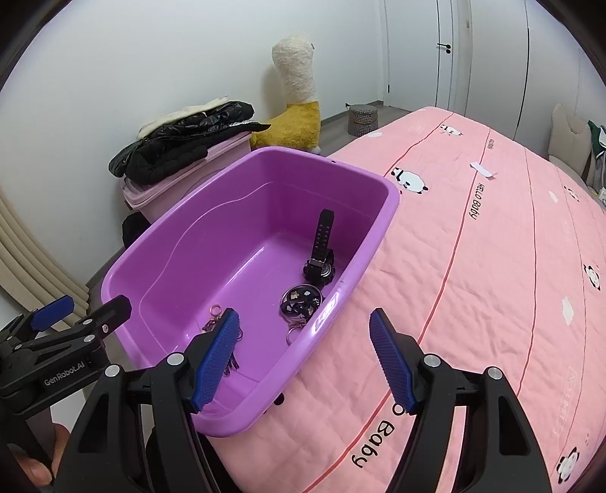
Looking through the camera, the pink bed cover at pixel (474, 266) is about 0.393 metres away.
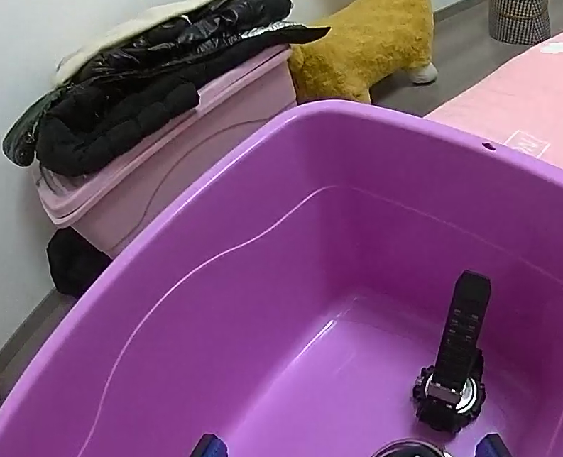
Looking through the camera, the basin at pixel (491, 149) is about 0.216 metres away.
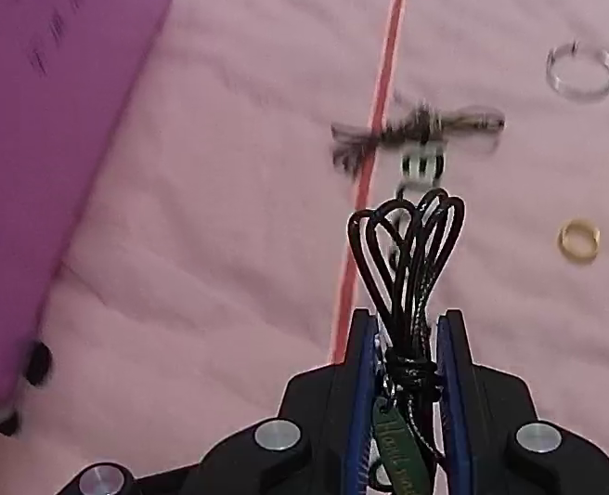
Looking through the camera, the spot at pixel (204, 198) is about 0.279 metres away.
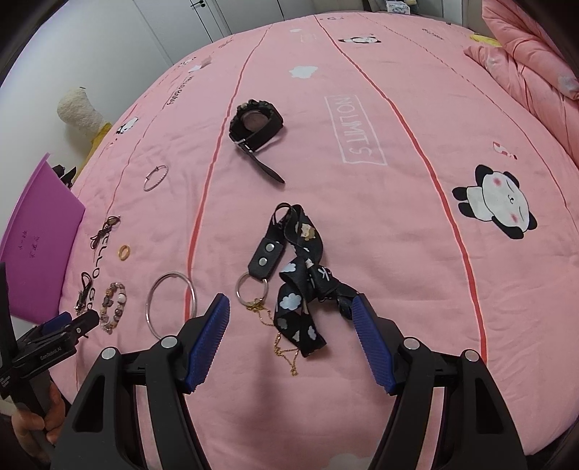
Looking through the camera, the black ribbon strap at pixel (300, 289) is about 0.142 metres away.
